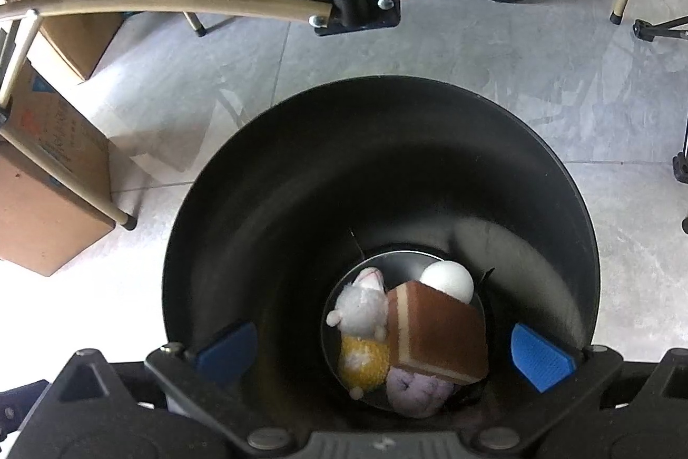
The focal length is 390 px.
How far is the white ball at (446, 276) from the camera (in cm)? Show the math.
Physical size ≈ 5.2 cm
Edges: (427, 267), (473, 289)
Size in the image = √((473 - 427)² + (289 - 267)²) = 51 px
Distance from the camera = focal length × physical size / size in the image = 390 × 5.2 / 51 = 39.8 cm
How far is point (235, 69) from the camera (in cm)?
60.7
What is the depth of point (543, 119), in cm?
50.8
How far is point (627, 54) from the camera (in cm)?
54.5
